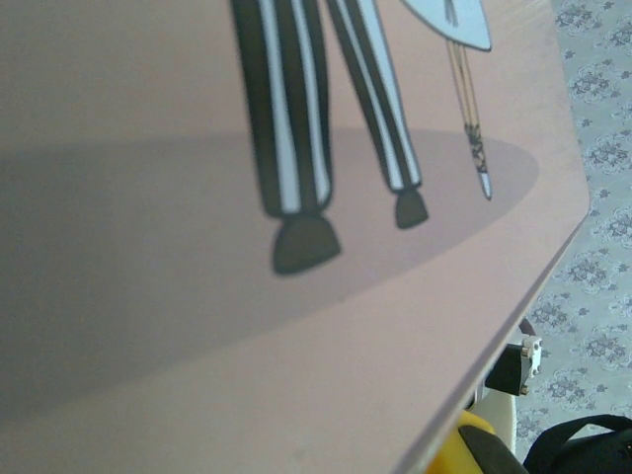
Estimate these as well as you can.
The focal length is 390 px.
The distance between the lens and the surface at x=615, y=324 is 23 inches.
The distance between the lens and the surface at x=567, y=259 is 24 inches.
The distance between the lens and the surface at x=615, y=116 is 23 inches.
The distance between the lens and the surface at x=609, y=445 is 8 inches.
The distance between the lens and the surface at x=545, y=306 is 24 inches.
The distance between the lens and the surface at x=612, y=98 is 23 inches.
